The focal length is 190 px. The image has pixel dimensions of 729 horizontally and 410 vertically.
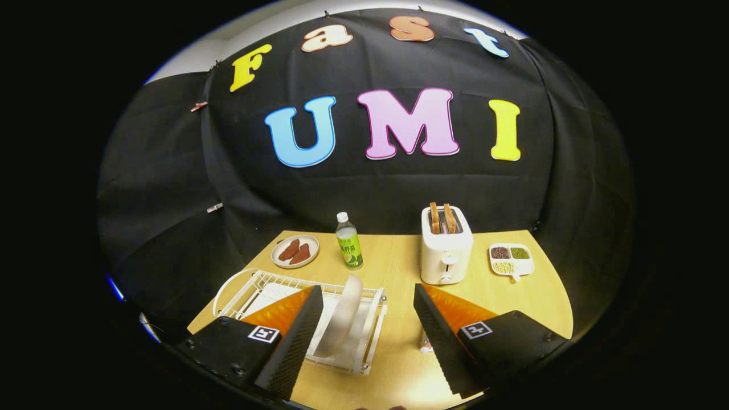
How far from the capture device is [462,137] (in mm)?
561

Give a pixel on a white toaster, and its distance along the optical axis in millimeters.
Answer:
(446, 250), 382 millimeters

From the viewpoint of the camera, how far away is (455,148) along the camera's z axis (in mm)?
583

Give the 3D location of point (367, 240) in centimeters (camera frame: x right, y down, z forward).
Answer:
(-0.9, 12.0, 71.4)

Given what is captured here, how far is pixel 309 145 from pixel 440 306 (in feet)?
2.292

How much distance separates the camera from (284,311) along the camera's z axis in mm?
97

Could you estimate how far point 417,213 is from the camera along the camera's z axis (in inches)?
28.31

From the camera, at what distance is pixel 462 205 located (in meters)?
0.685

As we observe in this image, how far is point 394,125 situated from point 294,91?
427 millimetres

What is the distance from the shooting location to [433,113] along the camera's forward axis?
0.530 m

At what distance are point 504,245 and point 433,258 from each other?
0.338 meters

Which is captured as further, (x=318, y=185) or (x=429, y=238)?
(x=318, y=185)

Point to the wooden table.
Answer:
(399, 364)

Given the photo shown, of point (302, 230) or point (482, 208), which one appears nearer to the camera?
point (482, 208)

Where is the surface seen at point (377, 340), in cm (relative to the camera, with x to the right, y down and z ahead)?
(1.8, 31.4, 31.0)

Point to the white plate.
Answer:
(342, 316)

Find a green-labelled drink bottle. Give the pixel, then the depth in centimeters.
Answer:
(348, 242), 49.9 centimeters

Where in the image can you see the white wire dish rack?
(364, 342)

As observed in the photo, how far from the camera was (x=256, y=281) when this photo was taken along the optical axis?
489mm

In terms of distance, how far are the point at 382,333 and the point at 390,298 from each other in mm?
121

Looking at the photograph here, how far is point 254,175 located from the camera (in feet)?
2.374

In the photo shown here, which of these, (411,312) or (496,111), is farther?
(496,111)
